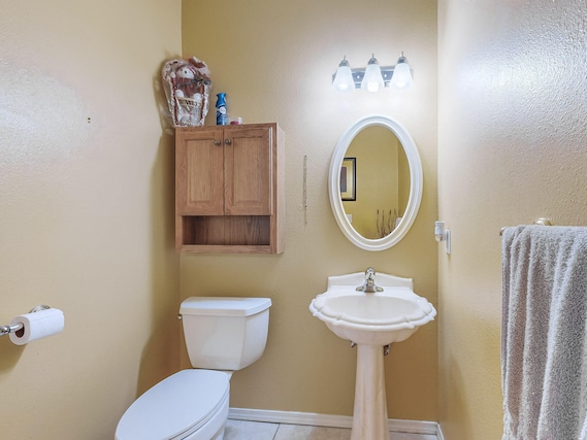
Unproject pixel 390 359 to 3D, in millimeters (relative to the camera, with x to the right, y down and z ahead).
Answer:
(550, 791, 1874)

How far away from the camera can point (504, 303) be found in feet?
2.36

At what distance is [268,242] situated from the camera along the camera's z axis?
6.28 ft

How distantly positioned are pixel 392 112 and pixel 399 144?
18 centimetres

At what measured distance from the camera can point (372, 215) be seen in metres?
1.89

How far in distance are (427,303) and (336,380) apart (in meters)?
0.74

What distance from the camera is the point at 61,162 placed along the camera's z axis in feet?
3.96

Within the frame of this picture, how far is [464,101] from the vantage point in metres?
1.31

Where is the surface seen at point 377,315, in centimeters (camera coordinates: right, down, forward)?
(44, 50, 173)

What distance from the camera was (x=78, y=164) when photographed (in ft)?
4.22

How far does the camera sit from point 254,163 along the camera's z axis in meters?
1.77

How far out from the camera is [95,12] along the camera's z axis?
136 centimetres

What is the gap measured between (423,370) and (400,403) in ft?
0.76

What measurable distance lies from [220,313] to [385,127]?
136cm

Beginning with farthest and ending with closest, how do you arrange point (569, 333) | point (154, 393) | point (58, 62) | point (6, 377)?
1. point (154, 393)
2. point (58, 62)
3. point (6, 377)
4. point (569, 333)

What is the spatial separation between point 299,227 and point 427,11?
1.39 m

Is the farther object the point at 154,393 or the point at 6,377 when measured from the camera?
the point at 154,393

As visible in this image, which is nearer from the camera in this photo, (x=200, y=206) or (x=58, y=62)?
(x=58, y=62)

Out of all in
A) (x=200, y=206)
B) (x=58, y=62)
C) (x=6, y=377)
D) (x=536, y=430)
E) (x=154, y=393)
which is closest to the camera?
(x=536, y=430)

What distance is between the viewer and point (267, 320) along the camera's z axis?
6.11ft

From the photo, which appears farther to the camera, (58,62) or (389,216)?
(389,216)

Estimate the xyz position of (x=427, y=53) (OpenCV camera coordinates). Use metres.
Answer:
(0.74, -0.92, 1.82)

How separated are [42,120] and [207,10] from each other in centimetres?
132
